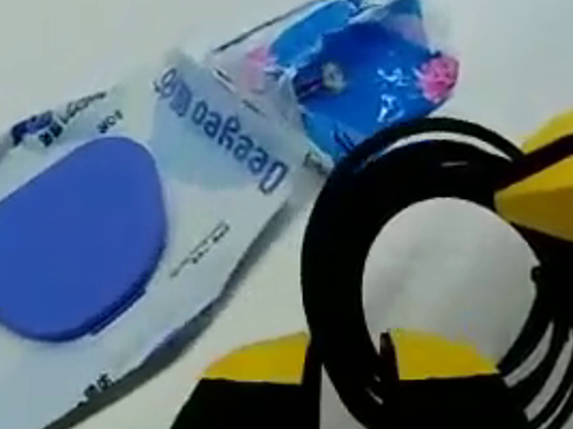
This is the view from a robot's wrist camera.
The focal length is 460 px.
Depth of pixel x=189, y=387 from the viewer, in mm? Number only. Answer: 175
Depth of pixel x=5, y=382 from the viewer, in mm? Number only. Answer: 150
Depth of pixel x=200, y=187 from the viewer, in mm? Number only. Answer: 204
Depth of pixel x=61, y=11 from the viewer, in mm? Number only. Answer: 248
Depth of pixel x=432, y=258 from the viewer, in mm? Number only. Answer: 219
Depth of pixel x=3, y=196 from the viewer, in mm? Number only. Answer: 185
